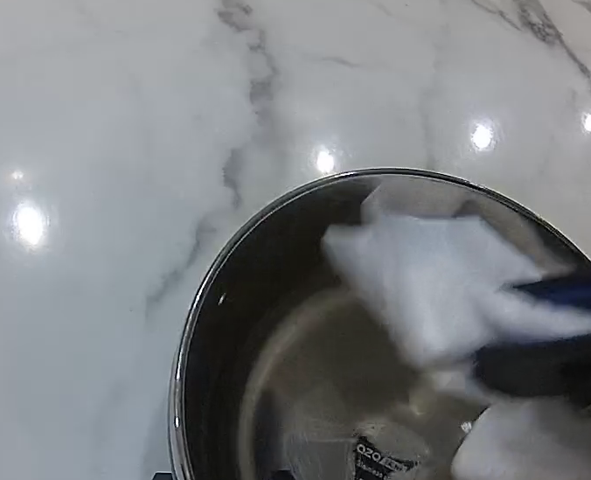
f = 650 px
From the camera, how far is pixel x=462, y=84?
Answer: ~312 millimeters
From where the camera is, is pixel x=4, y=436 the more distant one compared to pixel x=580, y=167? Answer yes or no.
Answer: no
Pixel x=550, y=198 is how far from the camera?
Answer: ~285 millimeters
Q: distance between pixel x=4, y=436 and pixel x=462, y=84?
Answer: ~257 millimeters
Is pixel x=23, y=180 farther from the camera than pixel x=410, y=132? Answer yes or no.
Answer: no
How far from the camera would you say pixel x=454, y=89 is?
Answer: ~308 millimeters
